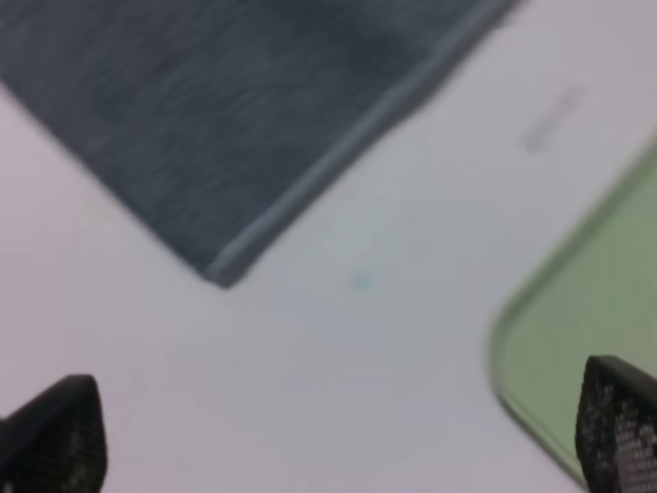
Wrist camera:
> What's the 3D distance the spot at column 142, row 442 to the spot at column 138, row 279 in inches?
Roughly 2.9 inches.
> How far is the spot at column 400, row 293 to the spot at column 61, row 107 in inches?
approx 7.1 inches
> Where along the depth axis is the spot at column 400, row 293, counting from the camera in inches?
I'd say 11.7 inches.
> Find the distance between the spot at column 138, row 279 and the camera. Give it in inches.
Close to 11.4 inches.
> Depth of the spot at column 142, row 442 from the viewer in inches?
Close to 11.3 inches.
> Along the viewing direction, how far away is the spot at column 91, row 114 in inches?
Roughly 11.4 inches from the viewpoint.
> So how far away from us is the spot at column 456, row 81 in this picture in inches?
The depth is 12.0 inches.
